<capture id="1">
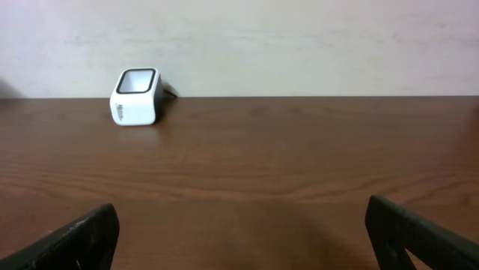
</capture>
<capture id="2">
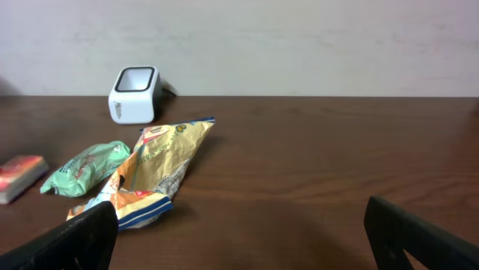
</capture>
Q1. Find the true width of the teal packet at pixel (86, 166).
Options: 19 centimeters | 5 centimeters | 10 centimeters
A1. 5 centimeters

